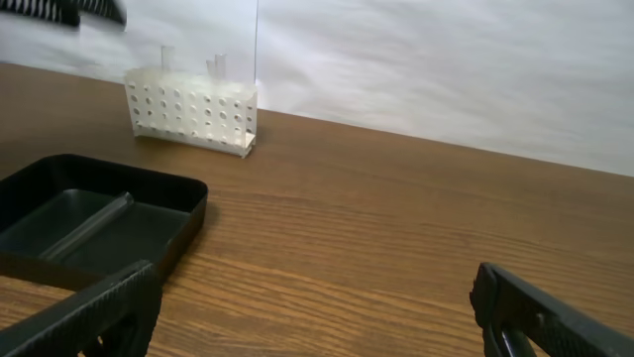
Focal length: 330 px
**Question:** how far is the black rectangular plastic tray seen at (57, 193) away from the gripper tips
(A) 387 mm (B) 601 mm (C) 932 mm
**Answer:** A

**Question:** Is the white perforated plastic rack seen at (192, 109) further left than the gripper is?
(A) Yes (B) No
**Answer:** A

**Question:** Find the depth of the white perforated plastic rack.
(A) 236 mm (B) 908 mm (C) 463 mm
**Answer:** C

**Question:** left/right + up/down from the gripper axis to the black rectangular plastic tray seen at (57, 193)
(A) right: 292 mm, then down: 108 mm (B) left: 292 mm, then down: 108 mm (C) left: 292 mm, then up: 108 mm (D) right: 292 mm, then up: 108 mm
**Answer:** B

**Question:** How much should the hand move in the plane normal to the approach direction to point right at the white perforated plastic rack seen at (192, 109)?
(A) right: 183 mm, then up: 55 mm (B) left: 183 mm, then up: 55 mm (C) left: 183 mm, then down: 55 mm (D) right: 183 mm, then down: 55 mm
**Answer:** C

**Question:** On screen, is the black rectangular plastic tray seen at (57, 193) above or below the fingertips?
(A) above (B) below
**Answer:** A

